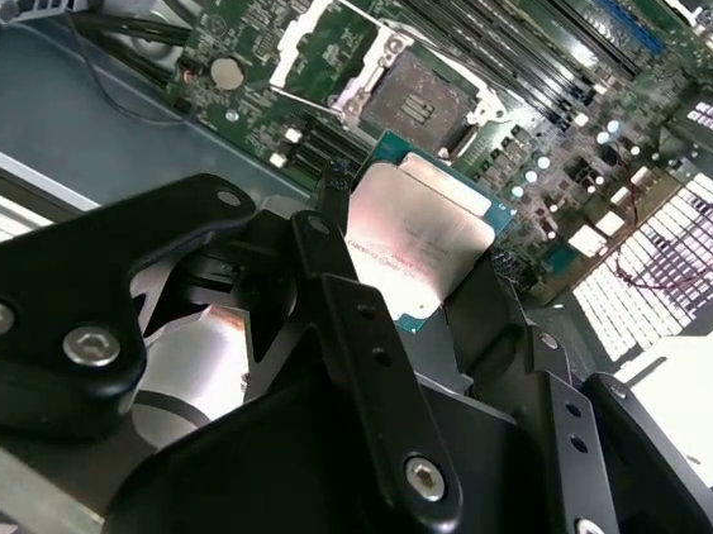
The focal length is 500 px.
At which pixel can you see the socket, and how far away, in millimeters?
(418, 94), 324 millimeters

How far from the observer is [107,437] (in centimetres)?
6.4

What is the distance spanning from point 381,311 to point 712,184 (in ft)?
0.99

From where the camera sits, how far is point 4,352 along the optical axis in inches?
2.29

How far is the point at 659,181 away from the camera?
33.2 centimetres

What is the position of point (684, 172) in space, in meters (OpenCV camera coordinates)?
(0.212, -0.061, 0.317)

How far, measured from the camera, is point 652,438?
9.6 centimetres

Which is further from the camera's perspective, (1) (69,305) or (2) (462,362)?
(2) (462,362)

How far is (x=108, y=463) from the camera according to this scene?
61mm

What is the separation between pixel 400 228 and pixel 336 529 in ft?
0.30

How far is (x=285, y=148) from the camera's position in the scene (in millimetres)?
332

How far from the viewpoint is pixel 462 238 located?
0.14m

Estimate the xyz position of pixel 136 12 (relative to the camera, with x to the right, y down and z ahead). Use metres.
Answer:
(-0.140, -0.163, 0.321)

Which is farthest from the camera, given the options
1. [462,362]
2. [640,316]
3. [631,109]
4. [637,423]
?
[631,109]

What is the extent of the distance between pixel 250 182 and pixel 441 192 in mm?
226

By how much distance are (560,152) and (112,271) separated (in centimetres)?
32.9

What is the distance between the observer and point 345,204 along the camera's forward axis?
0.13 meters

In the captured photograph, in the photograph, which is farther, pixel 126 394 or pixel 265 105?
pixel 265 105
